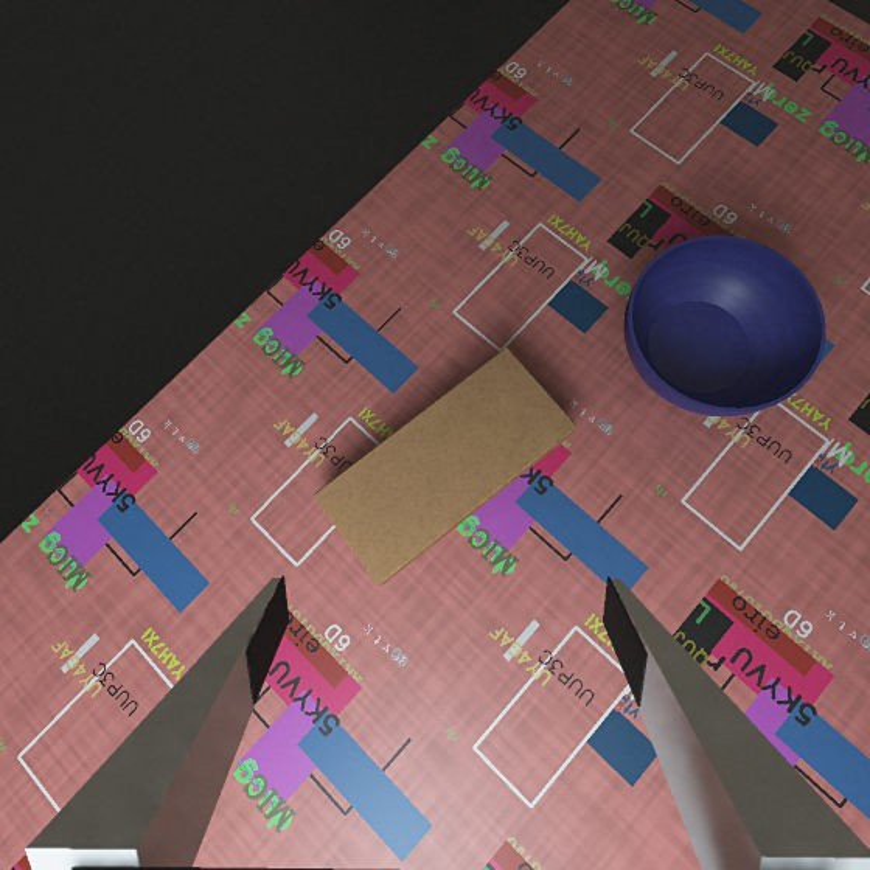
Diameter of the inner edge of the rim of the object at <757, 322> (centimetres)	10.4
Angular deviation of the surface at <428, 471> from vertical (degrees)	90
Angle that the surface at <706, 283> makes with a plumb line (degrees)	48
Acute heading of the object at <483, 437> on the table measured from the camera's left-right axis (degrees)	38
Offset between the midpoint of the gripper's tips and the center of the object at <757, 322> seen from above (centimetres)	21.3
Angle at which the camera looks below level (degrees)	76
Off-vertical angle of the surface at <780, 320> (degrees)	35
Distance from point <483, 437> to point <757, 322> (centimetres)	18.9
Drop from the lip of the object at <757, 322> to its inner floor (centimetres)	3.8
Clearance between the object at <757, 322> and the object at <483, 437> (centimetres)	4.7
